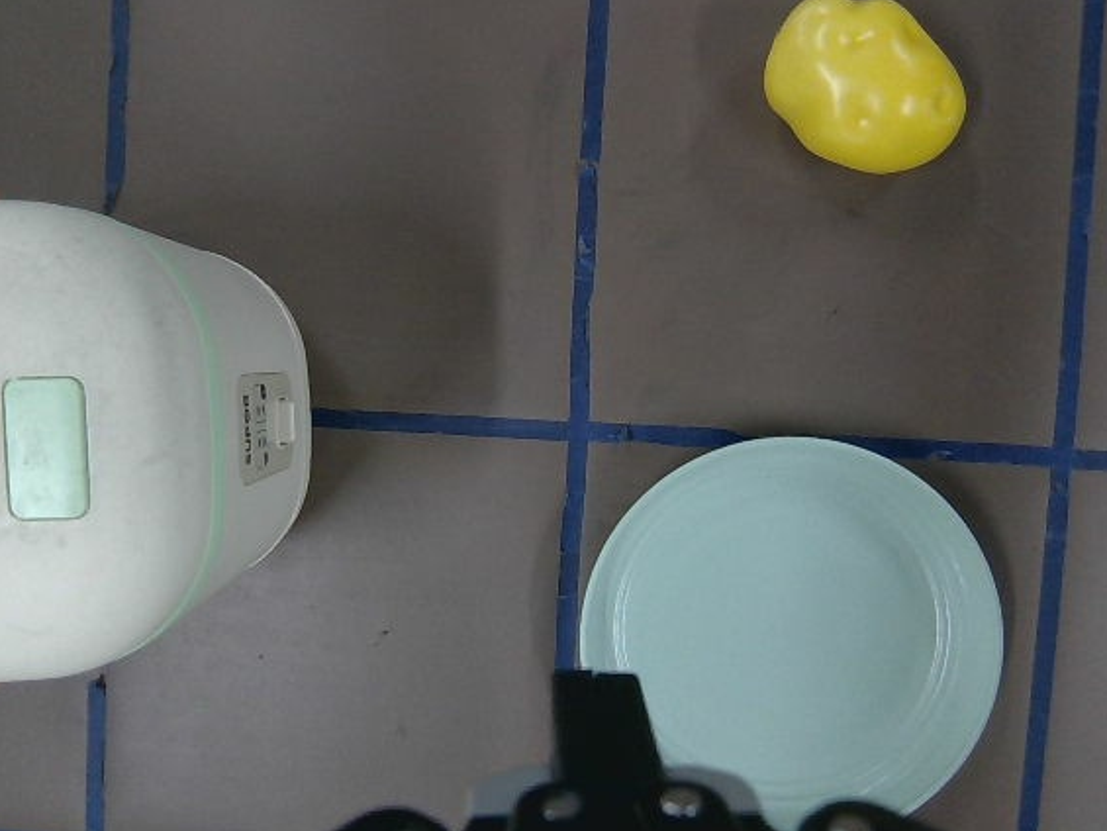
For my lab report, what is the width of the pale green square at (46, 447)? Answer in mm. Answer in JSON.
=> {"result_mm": 25}
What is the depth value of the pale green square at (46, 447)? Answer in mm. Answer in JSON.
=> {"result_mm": 286}
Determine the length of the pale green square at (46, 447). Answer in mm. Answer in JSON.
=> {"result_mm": 45}
